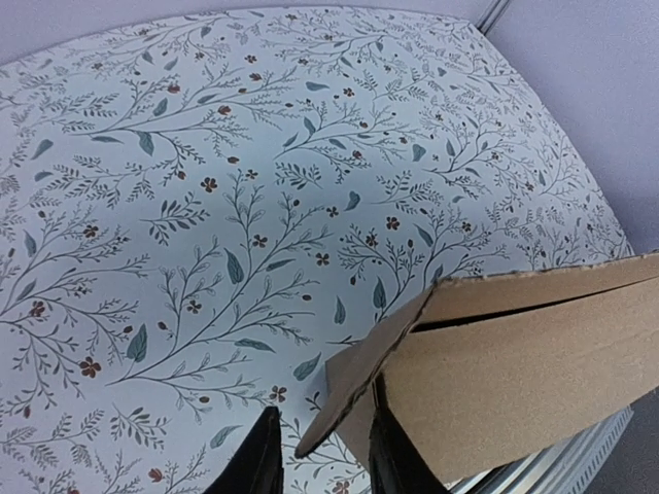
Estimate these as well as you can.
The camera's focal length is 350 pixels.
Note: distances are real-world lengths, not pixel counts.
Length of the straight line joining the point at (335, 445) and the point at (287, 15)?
About 59.8 centimeters

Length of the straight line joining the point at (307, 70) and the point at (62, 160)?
About 33.3 centimeters

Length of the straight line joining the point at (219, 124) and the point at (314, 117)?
About 11.5 centimeters

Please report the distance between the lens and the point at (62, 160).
About 29.9 centimeters

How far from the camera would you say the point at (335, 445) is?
About 27.0 centimeters

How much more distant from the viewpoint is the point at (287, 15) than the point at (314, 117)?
About 8.4 centimeters

